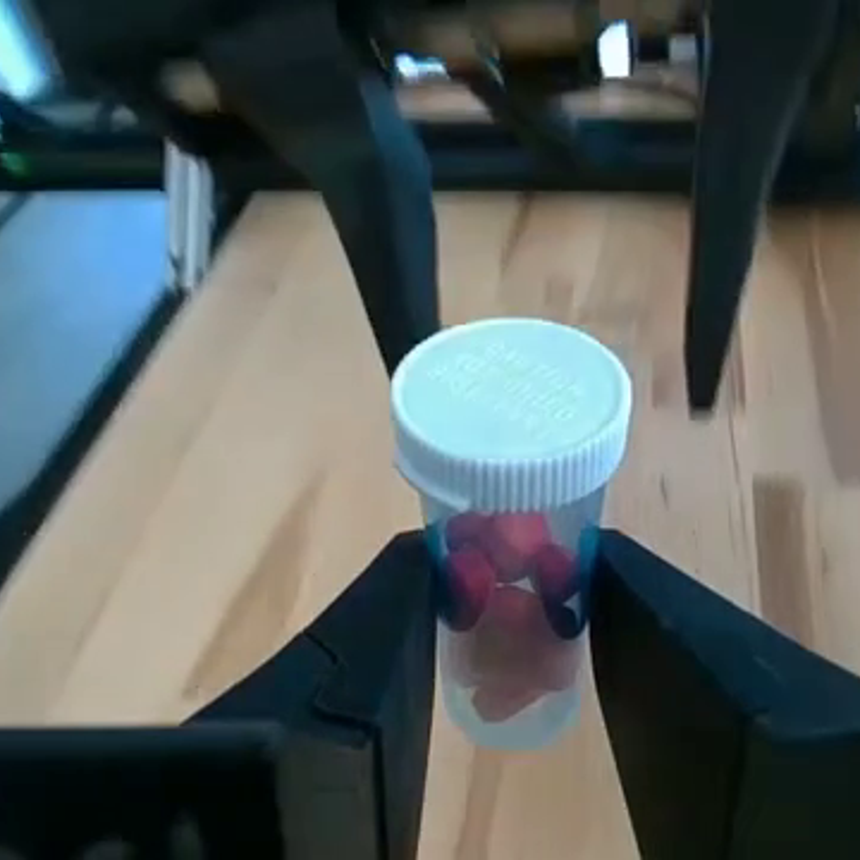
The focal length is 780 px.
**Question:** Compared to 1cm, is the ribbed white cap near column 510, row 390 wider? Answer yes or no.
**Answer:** Yes.

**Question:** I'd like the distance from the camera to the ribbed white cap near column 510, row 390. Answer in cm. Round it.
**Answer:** Measured from the camera, the ribbed white cap near column 510, row 390 is 9cm away.

